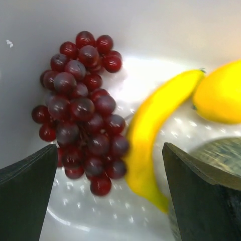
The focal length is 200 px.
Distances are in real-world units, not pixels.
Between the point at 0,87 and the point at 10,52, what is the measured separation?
29 mm

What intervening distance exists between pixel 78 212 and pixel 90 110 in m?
0.118

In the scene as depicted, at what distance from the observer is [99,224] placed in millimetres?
210

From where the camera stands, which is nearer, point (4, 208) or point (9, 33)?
point (4, 208)

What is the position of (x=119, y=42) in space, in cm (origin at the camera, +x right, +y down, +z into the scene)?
(-0.1, -8.4, 21.4)

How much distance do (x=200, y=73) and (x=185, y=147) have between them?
0.275 feet

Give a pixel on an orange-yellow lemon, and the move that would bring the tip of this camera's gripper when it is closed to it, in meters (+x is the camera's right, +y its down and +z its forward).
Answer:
[237,90], offset (0.118, -0.049, 0.036)

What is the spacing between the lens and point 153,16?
16.9cm

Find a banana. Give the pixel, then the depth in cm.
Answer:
(154, 133), 20.2 cm

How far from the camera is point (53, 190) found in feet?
0.711

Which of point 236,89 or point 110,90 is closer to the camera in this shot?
point 236,89

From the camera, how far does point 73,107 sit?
168 millimetres

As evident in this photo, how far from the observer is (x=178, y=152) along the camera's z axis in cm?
12.0

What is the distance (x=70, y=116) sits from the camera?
172 millimetres

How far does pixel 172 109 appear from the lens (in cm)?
21.1

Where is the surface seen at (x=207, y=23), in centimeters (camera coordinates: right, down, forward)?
(7.5, -8.4, 16.9)

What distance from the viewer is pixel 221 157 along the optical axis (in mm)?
138

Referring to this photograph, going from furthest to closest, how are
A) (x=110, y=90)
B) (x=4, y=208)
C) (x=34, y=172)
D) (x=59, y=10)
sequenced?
(x=110, y=90) → (x=59, y=10) → (x=34, y=172) → (x=4, y=208)

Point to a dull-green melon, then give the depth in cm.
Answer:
(237, 155), 13.4 cm

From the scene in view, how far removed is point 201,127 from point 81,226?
0.175 metres
